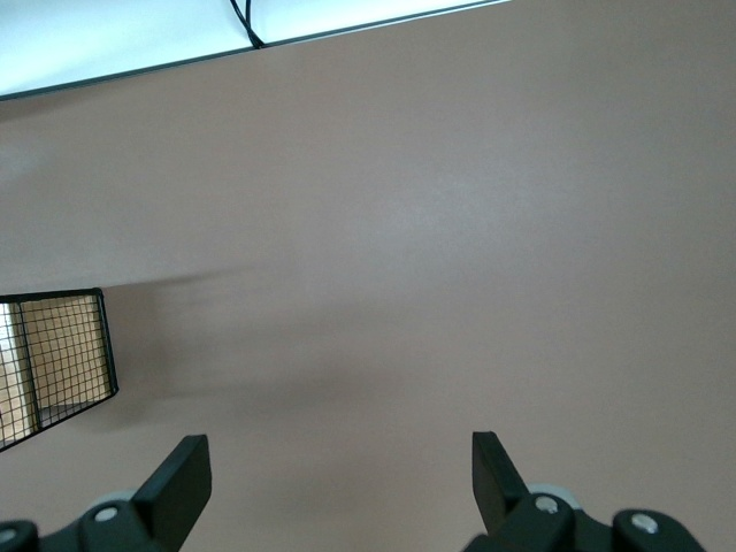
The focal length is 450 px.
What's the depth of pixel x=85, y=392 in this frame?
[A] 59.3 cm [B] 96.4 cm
[A]
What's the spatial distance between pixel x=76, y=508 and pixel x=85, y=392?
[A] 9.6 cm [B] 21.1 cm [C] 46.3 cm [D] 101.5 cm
[B]
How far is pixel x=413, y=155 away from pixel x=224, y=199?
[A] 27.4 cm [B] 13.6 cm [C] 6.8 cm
[A]
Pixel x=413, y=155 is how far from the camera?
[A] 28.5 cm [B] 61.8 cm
[B]
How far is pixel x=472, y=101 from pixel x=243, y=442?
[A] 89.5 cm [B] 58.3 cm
[B]
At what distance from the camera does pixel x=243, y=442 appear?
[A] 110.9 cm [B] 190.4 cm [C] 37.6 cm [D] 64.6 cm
[D]
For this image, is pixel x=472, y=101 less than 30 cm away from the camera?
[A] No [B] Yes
[A]
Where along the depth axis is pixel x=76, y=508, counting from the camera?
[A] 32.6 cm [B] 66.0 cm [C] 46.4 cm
[B]
